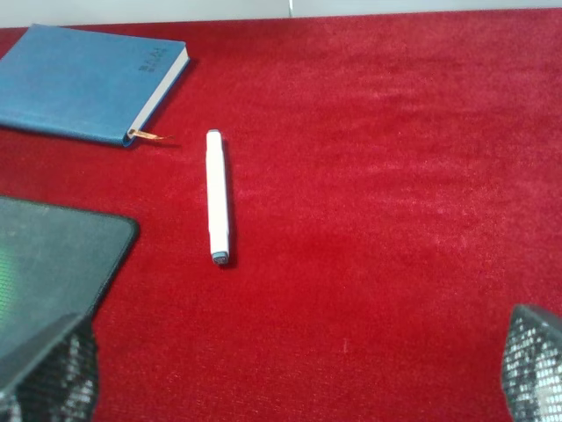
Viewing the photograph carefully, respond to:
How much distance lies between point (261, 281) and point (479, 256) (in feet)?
0.568

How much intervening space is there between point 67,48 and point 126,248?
0.987 ft

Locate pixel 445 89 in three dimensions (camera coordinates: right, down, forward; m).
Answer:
(0.167, -0.126, 0.553)

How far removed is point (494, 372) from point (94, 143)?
0.419 m

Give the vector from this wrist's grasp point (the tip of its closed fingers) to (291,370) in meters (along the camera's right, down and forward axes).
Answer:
(0.004, 0.082, 0.258)

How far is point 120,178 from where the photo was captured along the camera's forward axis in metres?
0.511

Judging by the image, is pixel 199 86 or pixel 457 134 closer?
pixel 457 134

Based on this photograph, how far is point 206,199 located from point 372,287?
0.562 ft

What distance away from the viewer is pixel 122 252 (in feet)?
1.488

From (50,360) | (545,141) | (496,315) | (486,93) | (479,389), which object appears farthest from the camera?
(486,93)

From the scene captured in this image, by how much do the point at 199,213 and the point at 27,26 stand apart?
424 millimetres

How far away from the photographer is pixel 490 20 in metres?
0.623

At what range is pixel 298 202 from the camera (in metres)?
0.474

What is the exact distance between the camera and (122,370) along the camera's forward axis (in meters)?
0.389

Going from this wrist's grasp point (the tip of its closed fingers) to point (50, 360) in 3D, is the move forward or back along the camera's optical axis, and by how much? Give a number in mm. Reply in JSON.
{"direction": "back", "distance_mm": 18}

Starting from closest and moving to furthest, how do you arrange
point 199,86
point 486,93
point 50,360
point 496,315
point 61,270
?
point 50,360 → point 496,315 → point 61,270 → point 486,93 → point 199,86

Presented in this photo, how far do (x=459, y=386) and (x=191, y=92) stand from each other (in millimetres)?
398

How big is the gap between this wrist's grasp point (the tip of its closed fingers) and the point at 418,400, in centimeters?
27.0

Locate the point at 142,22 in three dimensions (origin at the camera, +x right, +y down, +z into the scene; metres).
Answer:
(-0.179, -0.241, 0.687)

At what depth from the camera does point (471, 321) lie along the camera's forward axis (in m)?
0.389

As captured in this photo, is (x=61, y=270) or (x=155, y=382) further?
(x=61, y=270)

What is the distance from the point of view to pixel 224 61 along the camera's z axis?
0.618 m

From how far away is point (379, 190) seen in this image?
0.475 meters

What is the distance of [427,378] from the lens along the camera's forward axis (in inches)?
14.41

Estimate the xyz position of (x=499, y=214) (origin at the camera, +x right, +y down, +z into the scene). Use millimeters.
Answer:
(179, 3, 446)

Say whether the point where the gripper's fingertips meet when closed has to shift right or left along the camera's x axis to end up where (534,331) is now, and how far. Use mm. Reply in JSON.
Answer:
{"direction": "right", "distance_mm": 51}
